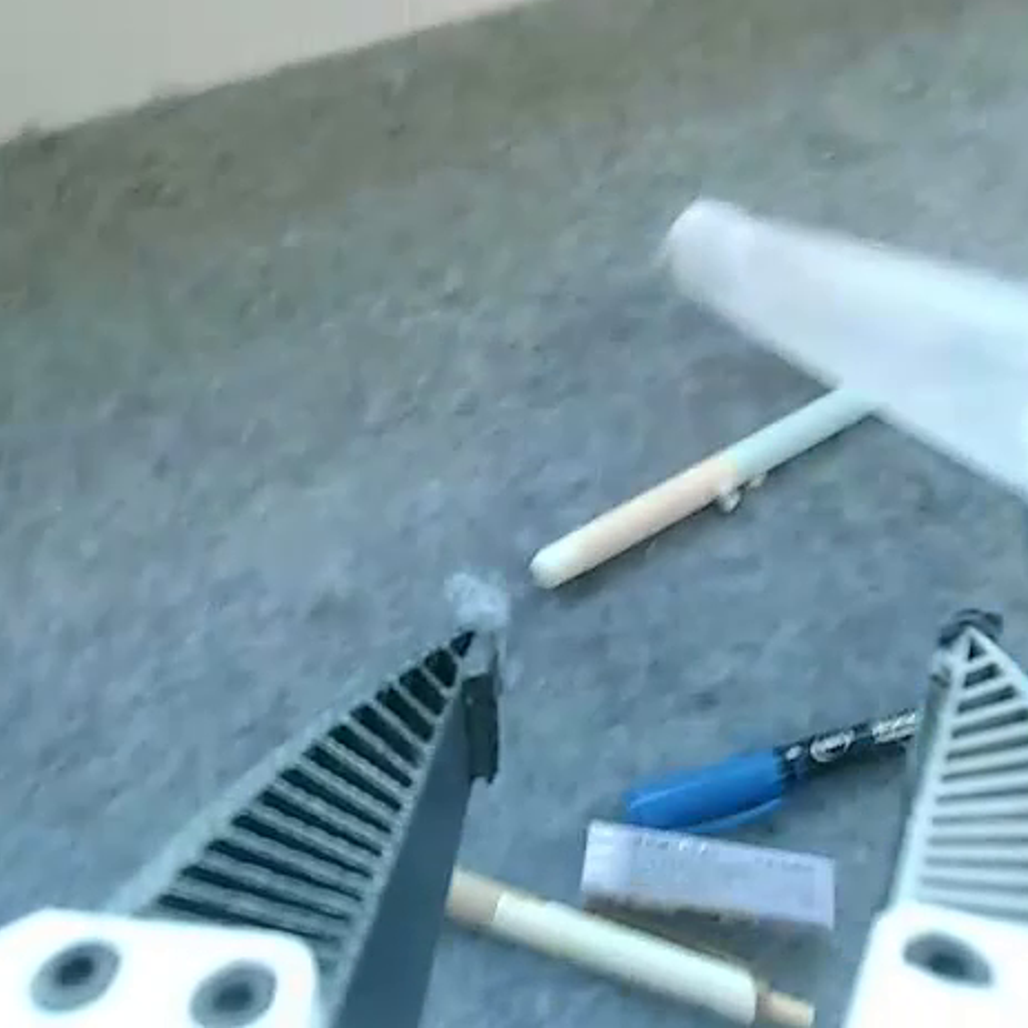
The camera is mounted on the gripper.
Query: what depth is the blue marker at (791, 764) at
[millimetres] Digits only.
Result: 263
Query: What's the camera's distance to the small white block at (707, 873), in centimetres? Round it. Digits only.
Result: 24
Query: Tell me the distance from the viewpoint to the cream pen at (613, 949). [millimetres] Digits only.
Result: 239
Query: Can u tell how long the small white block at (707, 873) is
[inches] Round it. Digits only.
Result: 2
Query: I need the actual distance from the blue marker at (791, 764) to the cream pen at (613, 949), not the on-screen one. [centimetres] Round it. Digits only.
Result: 7
